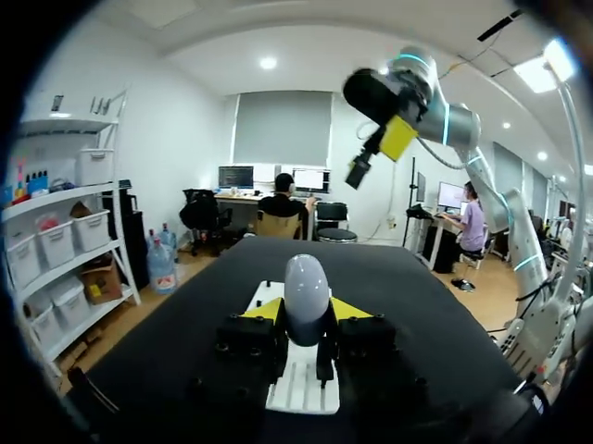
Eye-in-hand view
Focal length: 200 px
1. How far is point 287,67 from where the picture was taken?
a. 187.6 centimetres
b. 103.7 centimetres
a
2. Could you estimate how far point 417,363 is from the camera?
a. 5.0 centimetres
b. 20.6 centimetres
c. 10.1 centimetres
b
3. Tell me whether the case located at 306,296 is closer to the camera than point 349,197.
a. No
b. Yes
b
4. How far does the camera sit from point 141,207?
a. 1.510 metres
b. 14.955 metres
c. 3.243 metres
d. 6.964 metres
a
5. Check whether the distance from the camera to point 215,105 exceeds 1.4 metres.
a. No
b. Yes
b
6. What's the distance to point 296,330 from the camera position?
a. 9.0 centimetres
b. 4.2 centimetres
a
